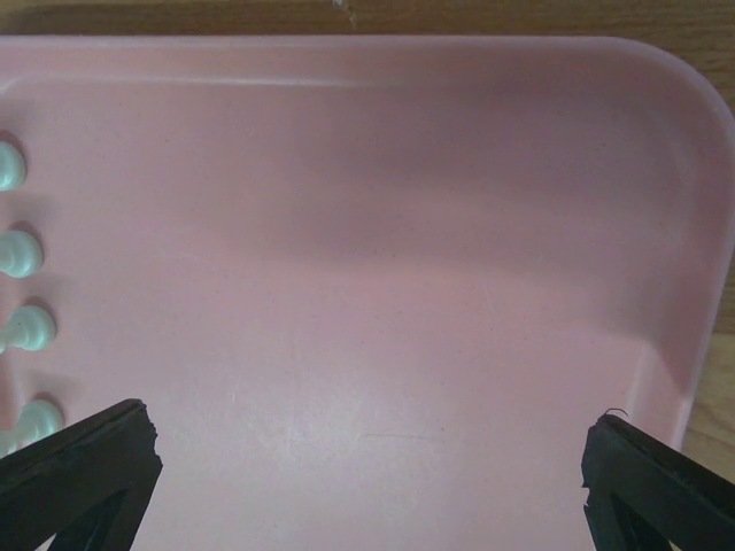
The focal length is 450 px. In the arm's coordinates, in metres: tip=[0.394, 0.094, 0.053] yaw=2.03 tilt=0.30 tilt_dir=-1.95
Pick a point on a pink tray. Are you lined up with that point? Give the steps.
Pink tray: at (373, 266)
Spot straight below the gripper: (400, 361)
Offset right in the image ≈ -0.009 m
Offset up in the image ≈ 0.028 m
Image right, in the arm's axes = (cos(yaw), sin(yaw)) = (cos(2.03), sin(2.03)) = (-0.443, 0.896)
Image up, in the arm's axes = (-sin(yaw), cos(yaw)) = (-0.896, -0.443)
Move = offset right * image right + offset up * image up = -0.009 * (-0.443, 0.896) + 0.028 * (-0.896, -0.443) = (-0.021, -0.020) m
Target = tip + move = (0.394, 0.094) + (-0.021, -0.020) = (0.373, 0.074) m
Length of the move = sqrt((-0.021)^2 + (-0.020)^2) = 0.029 m
Lined up (within 0.02 m)? 0.029 >= 0.02, so no
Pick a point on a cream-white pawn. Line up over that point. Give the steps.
Cream-white pawn: at (29, 330)
Spot straight below the gripper: (400, 361)
Offset right in the image ≈ -0.124 m
Offset up in the image ≈ 0.001 m
Image right, in the arm's axes = (cos(yaw), sin(yaw)) = (cos(2.03), sin(2.03)) = (-0.443, 0.896)
Image up, in the arm's axes = (-sin(yaw), cos(yaw)) = (-0.896, -0.443)
Move = offset right * image right + offset up * image up = -0.124 * (-0.443, 0.896) + 0.001 * (-0.896, -0.443) = (0.054, -0.112) m
Target = tip + move = (0.394, 0.094) + (0.054, -0.112) = (0.448, -0.018) m
Length of the move = sqrt(0.054^2 + (-0.112)^2) = 0.124 m
Lined up to begin with (within 0.02 m)? 0.124 >= 0.02, so no
